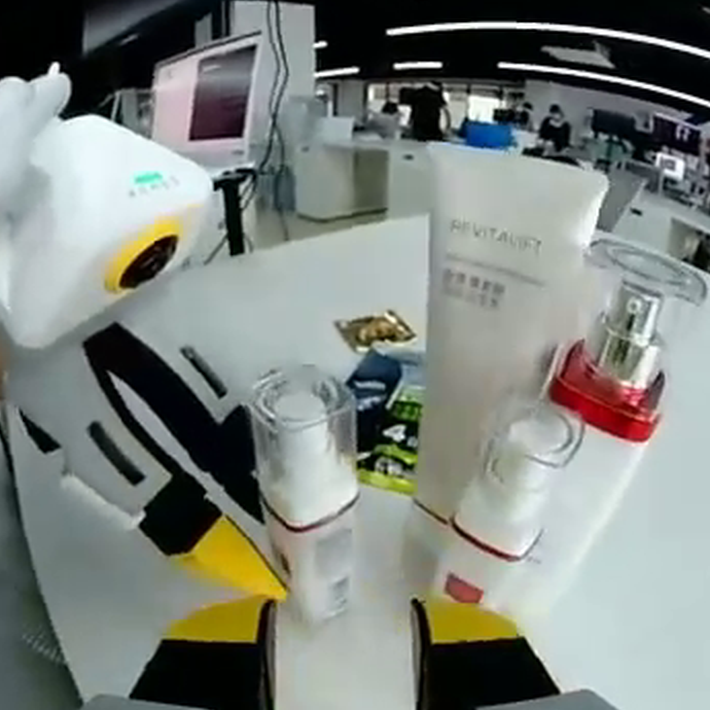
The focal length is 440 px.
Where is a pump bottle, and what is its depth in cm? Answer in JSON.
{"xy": [307, 488], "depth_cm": 13.2}
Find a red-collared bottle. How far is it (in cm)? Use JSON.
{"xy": [610, 375], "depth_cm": 11.2}
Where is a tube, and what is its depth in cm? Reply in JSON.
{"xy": [497, 324], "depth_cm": 13.6}
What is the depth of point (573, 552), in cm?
14.7
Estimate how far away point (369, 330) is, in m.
0.42
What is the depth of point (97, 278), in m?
0.10
